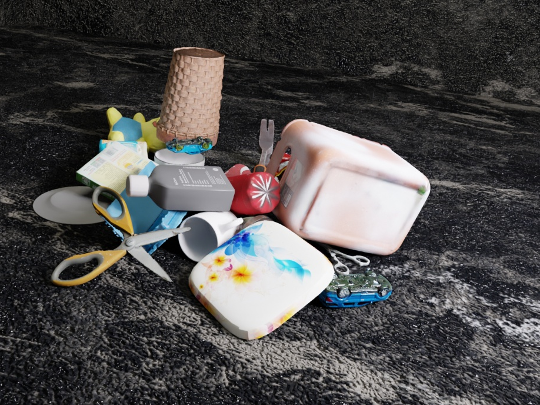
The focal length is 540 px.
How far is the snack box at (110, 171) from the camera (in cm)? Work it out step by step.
Edges: (76, 179), (154, 165)
Actual span across the view ≈ 16.0 cm
Span in pixels = √((154 - 76)² + (179 - 165)²) = 79 px
Distance from the camera = focal length · actual span / span in pixels = 540 · 16.0 / 79 = 109.4 cm
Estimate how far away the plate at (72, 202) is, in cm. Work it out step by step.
Edges: (33, 203), (104, 220)
Actual span across the view ≈ 14.6 cm
Span in pixels = √((104 - 33)² + (220 - 203)²) = 73 px
Distance from the camera = focal length · actual span / span in pixels = 540 · 14.6 / 73 = 108.0 cm
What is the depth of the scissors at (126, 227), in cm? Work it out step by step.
Edges: (112, 189), (64, 286)
Actual span across the view ≈ 17.1 cm
Span in pixels = √((112 - 64)² + (286 - 189)²) = 108 px
Distance from the camera = focal length · actual span / span in pixels = 540 · 17.1 / 108 = 85.5 cm
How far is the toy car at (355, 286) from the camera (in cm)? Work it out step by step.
Edges: (319, 295), (392, 289)
Actual span across the view ≈ 11.6 cm
Span in pixels = √((392 - 319)² + (295 - 289)²) = 73 px
Distance from the camera = focal length · actual span / span in pixels = 540 · 11.6 / 73 = 85.8 cm
